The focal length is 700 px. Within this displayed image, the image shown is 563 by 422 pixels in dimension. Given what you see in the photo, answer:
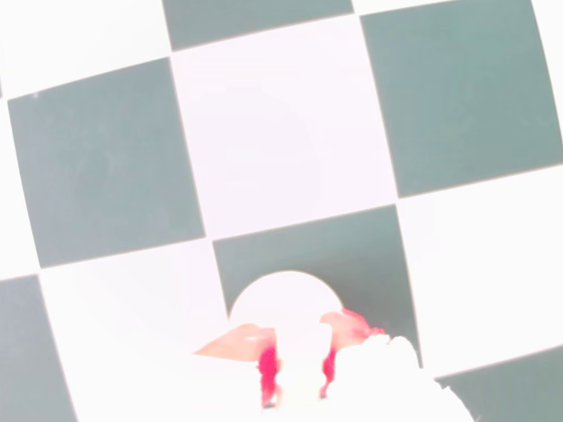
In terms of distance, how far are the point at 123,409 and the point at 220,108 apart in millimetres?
67

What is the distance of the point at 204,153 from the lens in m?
0.133

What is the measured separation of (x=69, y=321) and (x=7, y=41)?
0.061m

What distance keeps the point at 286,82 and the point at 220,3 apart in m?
0.021

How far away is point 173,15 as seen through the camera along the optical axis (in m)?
0.131

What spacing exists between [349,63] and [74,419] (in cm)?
9.5

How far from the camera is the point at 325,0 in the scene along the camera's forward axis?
0.425 feet

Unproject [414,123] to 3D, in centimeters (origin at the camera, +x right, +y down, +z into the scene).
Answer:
(2.6, -1.7, 13.1)

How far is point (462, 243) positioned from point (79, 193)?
7.7 cm

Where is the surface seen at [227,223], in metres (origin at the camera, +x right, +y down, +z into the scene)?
(-0.011, 0.002, 0.134)

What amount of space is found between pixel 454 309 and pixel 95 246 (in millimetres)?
73

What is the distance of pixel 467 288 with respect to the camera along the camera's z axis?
0.133 meters

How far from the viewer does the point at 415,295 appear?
5.27 inches

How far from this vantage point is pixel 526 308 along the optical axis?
0.436 ft

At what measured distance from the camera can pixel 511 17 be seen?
0.128 metres

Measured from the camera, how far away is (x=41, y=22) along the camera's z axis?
0.132 metres

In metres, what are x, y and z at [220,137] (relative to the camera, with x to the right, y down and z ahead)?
(-0.012, -0.014, 0.133)

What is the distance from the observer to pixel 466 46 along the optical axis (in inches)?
5.08
